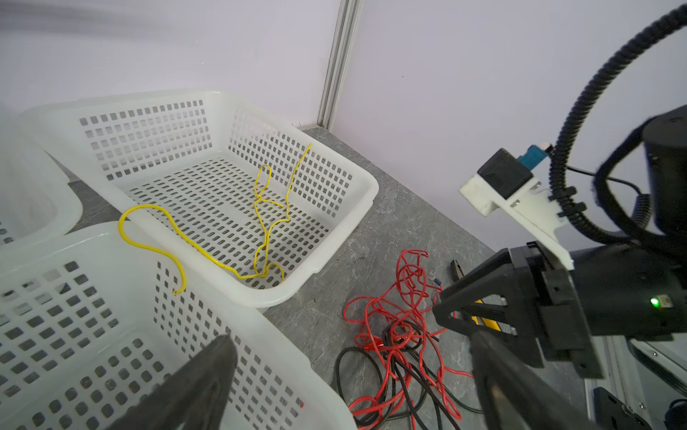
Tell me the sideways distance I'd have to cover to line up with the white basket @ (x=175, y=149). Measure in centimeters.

left by 28.0 cm

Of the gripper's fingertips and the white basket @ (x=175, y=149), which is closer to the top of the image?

the white basket @ (x=175, y=149)

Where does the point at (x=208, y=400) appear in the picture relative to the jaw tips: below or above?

below

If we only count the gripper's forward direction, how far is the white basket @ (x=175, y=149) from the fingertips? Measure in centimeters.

33.9 cm

